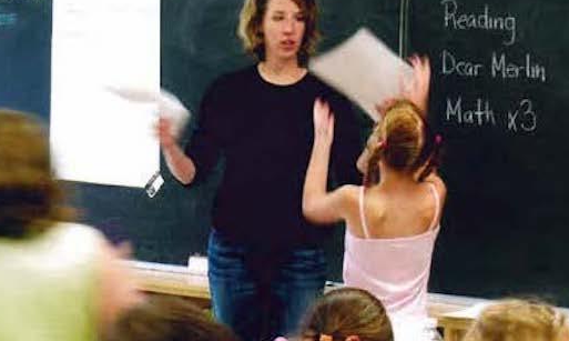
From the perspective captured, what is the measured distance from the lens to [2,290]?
2427 millimetres

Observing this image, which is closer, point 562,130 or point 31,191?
point 31,191

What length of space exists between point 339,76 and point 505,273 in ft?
2.84

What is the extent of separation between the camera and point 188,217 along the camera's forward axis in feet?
16.0

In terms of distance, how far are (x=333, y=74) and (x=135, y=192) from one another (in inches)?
38.2

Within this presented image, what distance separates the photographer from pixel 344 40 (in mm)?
4469

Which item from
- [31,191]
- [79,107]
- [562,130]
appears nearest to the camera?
[31,191]

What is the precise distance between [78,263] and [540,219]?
1979 millimetres

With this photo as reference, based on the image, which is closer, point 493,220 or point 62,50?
point 493,220

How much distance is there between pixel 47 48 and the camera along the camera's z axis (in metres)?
5.27

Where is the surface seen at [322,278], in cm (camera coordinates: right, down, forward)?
(13, 36, 458)

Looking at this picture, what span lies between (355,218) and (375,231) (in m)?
0.13

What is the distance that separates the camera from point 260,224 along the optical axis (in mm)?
4650

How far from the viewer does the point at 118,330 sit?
1800 millimetres

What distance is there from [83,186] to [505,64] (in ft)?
6.13

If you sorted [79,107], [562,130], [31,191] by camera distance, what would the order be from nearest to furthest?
[31,191], [562,130], [79,107]

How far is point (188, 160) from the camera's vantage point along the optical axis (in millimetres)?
4823

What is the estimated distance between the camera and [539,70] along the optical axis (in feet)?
13.3

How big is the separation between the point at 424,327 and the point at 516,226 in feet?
1.45

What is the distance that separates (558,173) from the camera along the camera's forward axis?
404 cm

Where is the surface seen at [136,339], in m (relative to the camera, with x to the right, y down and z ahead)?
(-0.19, 0.22, 1.77)

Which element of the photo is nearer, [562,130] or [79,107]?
[562,130]

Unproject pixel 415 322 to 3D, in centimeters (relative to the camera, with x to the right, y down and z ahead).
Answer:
(40, 46, 410)
